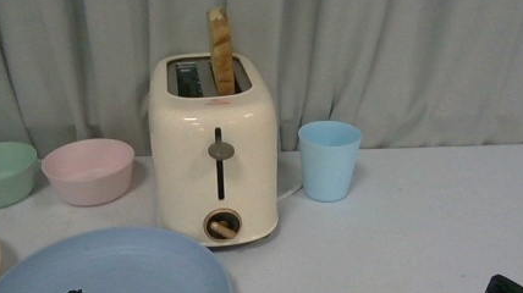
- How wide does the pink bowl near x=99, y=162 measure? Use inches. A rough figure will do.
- 4in
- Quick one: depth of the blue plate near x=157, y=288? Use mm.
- 479mm
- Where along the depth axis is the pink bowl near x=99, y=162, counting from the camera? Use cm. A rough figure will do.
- 68cm
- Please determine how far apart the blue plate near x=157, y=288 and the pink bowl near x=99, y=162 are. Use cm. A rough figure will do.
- 27cm
